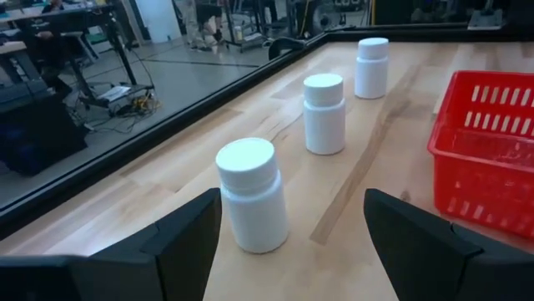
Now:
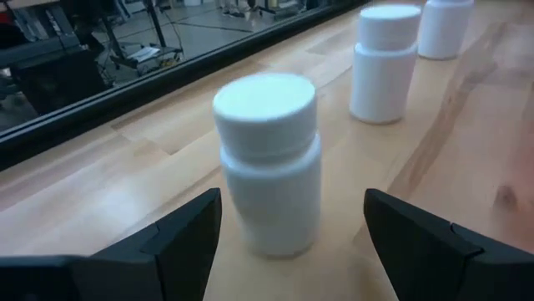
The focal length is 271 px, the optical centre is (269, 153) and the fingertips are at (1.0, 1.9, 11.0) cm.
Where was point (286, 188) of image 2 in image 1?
[263, 207]
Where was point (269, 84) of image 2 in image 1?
[247, 146]
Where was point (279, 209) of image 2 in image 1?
[259, 220]
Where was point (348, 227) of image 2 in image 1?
[306, 229]
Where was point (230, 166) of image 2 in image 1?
[229, 197]
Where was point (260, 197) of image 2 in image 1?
[248, 213]
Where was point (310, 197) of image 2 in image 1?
[278, 211]
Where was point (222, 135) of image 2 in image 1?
[222, 179]
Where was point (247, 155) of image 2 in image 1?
[238, 189]
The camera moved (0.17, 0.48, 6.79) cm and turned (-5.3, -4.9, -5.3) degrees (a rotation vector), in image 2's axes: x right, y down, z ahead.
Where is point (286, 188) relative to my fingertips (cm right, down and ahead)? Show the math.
Same point in image 1: (263, 207)
Lens distortion: small
With the camera's turn undone = (263, 207) rotated by (5.3, 4.9, 5.3) degrees = (282, 182)
Shift in y = 182 - 188 = -6 px, too small to triangulate
Depth: about 9.6 cm
Right of the camera = (x - centre x) * depth / focal length = (286 - 269) * 9.6 / 271 = 0.6 cm
Down from the camera = (y - centre y) * depth / focal length = (188 - 153) * 9.6 / 271 = 1.2 cm
From the fingertips = (right, down, depth) - fingertips = (0.6, 1.2, 9.6) - (1.0, 1.9, 11.0) = (-0.4, -0.7, -1.4) cm
Would closing now pinch that exact spot? maybe
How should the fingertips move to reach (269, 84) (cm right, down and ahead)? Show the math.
Same point in image 1: (247, 146)
Lens distortion: small
With the camera's turn undone = (247, 146) rotated by (5.3, 4.9, 5.3) degrees = (272, 120)
Shift in y = 120 - 84 = 36 px
Pixels from centre = 120 - 153 = -33 px
Depth = (focal length * move down - pixels from centre * move ahead) / shift = (271 * 0.48 - (-33) * 6.79) / 36 = (130.08 - (-224.07)) / 36 = 354.15 / 36 = 9.8 cm
Right of the camera = (x - centre x) * depth / focal length = (269 - 269) * 9.8 / 271 = 0.0 cm
Down from the camera = (y - centre y) * depth / focal length = (84 - 153) * 9.8 / 271 = -2.5 cm
From the fingertips = (right, down, depth) - fingertips = (0.0, -2.5, 9.8) - (1.0, 1.9, 11.0) = (-1.0, -4.4, -1.2) cm
Would closing now pinch that exact spot? no
